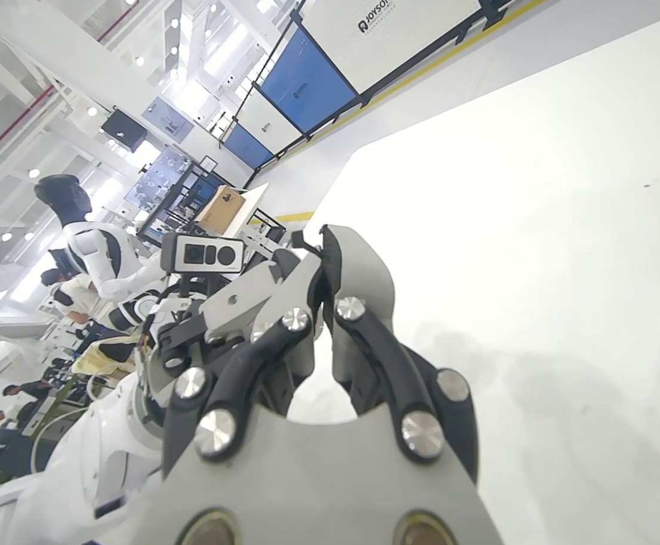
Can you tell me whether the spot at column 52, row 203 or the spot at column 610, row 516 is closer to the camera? The spot at column 610, row 516
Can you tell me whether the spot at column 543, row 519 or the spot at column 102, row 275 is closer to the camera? The spot at column 543, row 519
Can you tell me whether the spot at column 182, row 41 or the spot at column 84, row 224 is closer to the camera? The spot at column 84, row 224
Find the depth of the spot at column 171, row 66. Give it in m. 4.34 meters
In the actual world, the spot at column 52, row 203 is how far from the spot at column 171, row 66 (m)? 4.53 meters
